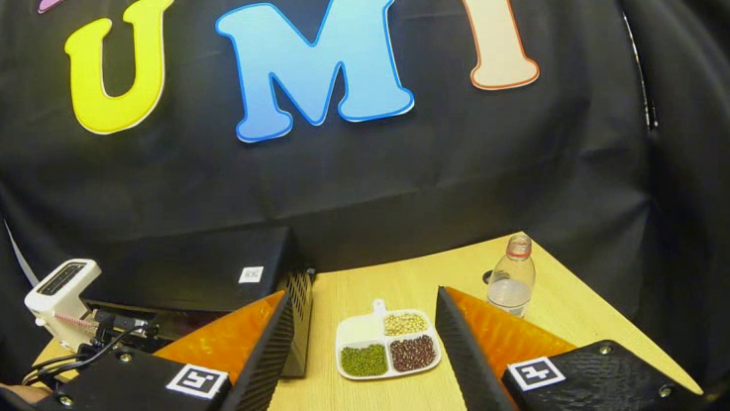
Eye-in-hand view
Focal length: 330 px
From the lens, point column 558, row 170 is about 68.2 centimetres away.
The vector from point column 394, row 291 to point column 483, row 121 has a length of 43.7 centimetres.
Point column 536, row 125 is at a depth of 63.1 centimetres.
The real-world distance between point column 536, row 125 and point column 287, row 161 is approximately 55.5 centimetres.
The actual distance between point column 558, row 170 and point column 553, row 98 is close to 20.1 centimetres.
